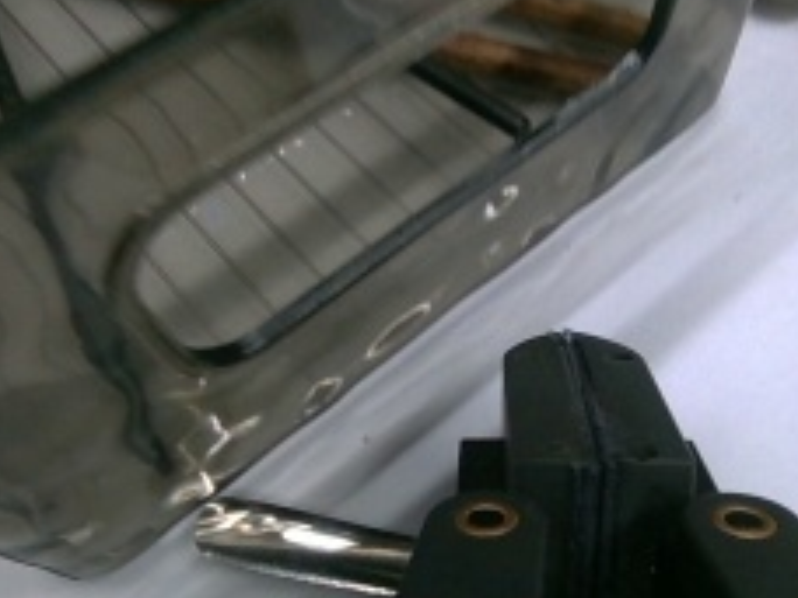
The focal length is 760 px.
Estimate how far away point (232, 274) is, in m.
0.143
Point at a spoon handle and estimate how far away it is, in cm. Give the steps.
Pixel: (292, 543)
Endpoints: (295, 579), (310, 511)
Size in pixels = √((310 − 295)² + (579 − 511)²) = 70 px
Actual size ≈ 1.1 cm
Distance from the camera = focal length × actual size ÷ size in pixels = 760 × 1.1 ÷ 70 = 11.9 cm
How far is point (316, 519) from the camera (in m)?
0.122
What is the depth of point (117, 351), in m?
0.080
